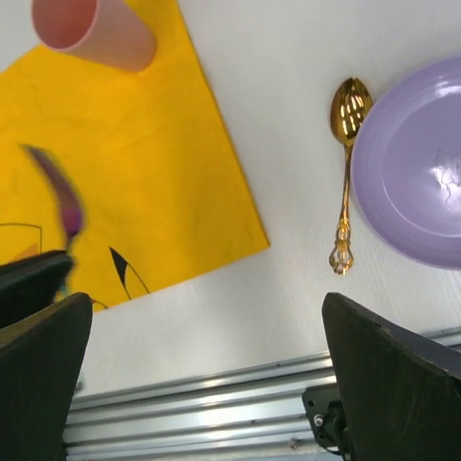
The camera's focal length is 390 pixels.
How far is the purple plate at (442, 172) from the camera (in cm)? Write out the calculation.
Real size ≈ 19.4 cm
Edges: (443, 61), (443, 266)
Size in the image = 266 − 61 = 205 px
Depth = focal length × real size ÷ size in the image = 390 × 19.4 ÷ 205 = 36.9 cm
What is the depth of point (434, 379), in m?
0.075
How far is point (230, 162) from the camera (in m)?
0.467
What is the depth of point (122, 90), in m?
0.511
